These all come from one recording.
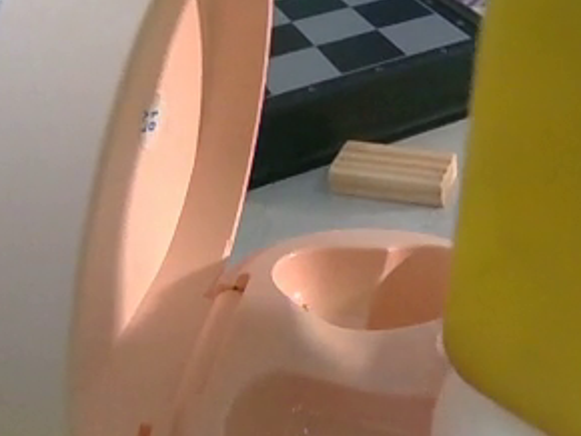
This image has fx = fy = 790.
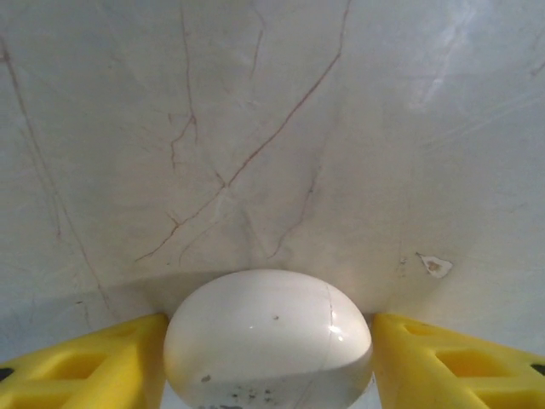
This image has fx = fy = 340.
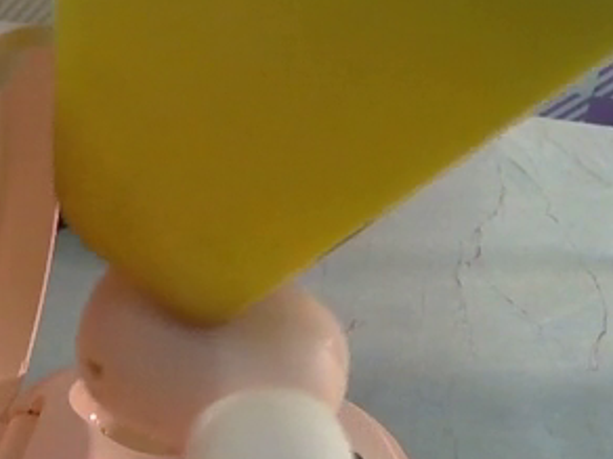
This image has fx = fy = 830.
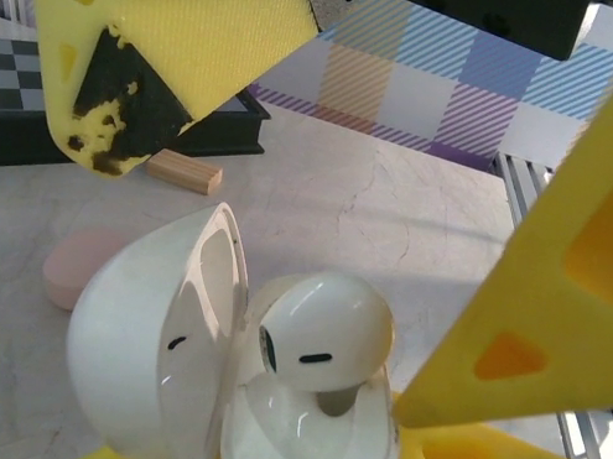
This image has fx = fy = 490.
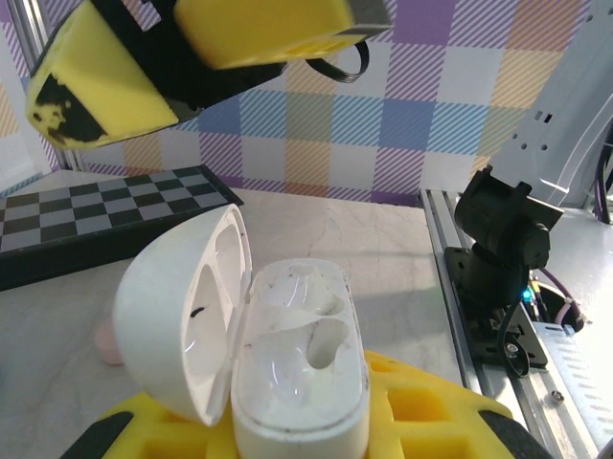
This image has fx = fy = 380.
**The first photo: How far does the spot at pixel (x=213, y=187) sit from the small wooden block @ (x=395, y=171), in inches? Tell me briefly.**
Close to 11.9 in.

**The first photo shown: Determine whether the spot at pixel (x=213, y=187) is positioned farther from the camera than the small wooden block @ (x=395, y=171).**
No.

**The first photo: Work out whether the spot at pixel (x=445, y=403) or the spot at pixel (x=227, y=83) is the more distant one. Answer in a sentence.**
That would be the spot at pixel (x=227, y=83).

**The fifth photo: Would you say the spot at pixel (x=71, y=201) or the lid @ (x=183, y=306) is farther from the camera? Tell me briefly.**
The spot at pixel (x=71, y=201), I'd say.

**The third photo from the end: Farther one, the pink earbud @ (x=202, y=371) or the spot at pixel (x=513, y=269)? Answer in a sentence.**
The more distant is the spot at pixel (x=513, y=269).

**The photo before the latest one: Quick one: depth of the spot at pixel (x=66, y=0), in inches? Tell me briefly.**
Looks like 2.9 in.

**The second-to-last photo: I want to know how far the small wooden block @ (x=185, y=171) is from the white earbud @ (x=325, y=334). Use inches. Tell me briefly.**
15.2 in or so.

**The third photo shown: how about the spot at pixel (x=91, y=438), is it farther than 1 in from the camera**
Yes.

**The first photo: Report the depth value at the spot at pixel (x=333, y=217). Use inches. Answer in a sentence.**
Its depth is about 15.4 in.

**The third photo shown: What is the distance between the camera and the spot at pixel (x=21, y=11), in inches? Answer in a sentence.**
It's about 27.5 in away.

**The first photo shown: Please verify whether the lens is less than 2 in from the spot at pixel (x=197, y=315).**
No.

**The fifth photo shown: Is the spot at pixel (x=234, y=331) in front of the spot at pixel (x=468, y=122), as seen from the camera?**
Yes.

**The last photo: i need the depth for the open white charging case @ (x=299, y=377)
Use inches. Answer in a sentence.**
I'd estimate 2.1 in.

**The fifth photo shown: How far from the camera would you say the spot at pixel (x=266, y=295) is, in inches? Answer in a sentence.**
It's 3.0 in away.

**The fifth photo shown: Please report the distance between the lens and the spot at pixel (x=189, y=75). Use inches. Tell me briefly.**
7.2 in from the camera.

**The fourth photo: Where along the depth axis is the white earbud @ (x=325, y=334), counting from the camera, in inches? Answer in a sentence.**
It's 2.4 in away.

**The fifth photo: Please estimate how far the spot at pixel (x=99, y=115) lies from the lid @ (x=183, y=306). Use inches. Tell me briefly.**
Approximately 4.9 in.

